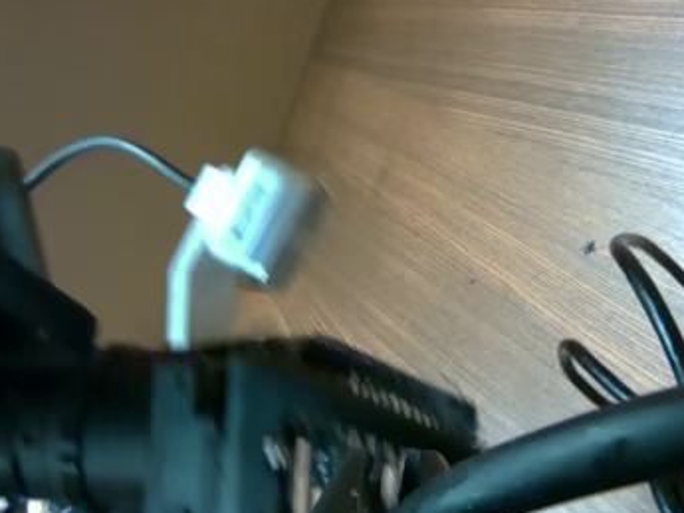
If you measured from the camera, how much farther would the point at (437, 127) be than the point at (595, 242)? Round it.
About 0.16 metres

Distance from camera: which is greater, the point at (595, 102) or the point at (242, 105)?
The point at (242, 105)

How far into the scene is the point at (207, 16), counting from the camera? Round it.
About 0.73 metres

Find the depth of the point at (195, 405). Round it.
About 0.18 metres

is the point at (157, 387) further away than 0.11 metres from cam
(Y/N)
Y

